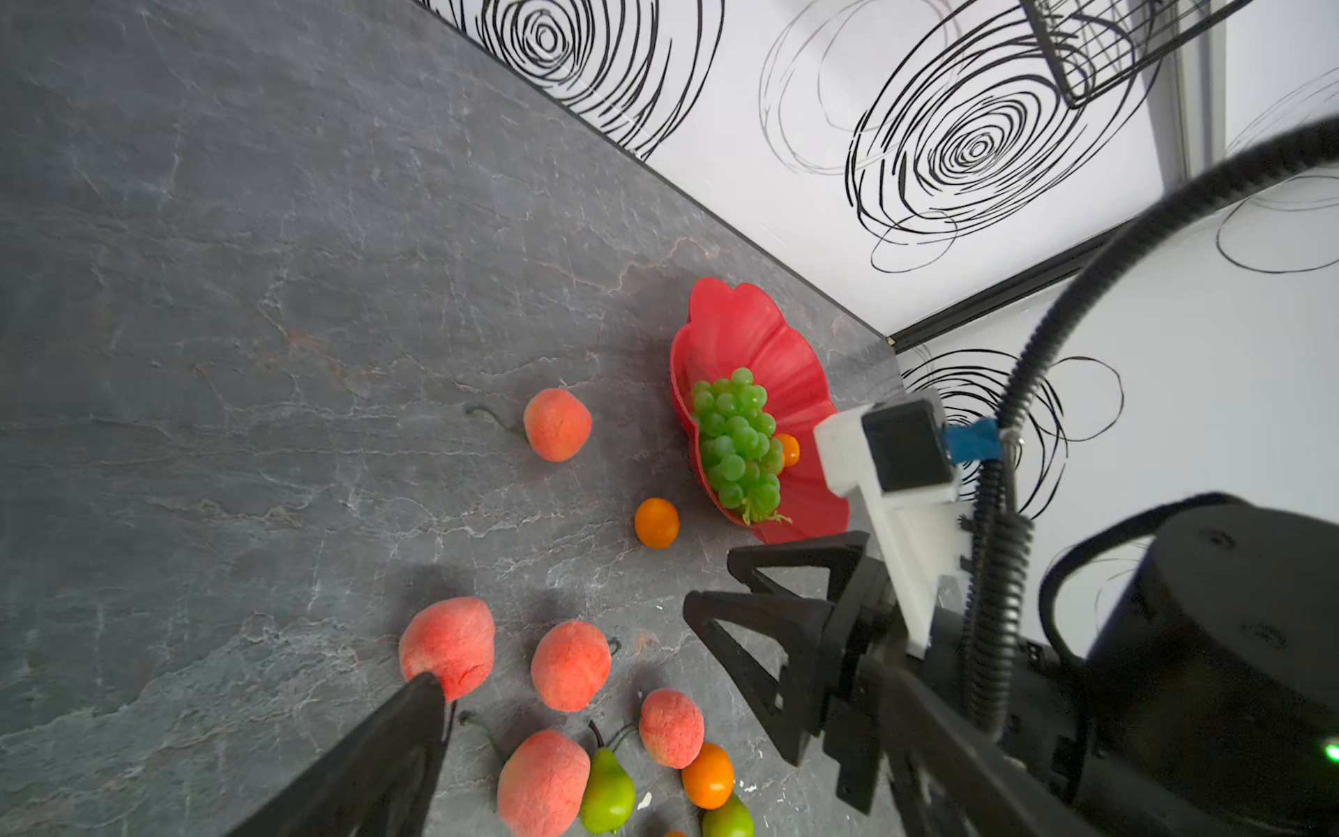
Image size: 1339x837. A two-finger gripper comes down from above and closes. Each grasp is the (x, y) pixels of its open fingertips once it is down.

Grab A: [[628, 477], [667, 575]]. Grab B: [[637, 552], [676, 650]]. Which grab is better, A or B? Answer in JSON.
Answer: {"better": "A", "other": "finger_hits_object"}

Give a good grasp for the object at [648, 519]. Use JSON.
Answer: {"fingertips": [[637, 488], [657, 566]]}

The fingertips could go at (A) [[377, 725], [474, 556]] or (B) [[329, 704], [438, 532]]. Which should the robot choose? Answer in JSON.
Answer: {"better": "A", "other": "slips"}

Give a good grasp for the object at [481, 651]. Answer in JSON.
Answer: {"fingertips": [[439, 725], [448, 578]]}

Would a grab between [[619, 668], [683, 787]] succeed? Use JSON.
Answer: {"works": true}

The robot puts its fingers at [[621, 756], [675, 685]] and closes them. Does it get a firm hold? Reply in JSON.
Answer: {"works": true}

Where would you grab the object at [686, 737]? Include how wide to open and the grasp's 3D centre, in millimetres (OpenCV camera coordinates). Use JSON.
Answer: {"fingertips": [[648, 785], [659, 670]], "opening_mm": 58, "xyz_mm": [-7, 176, 293]}

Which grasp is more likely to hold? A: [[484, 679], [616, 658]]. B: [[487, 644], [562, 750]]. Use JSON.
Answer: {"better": "A", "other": "slips"}

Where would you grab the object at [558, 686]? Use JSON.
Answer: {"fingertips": [[551, 733], [561, 602]]}

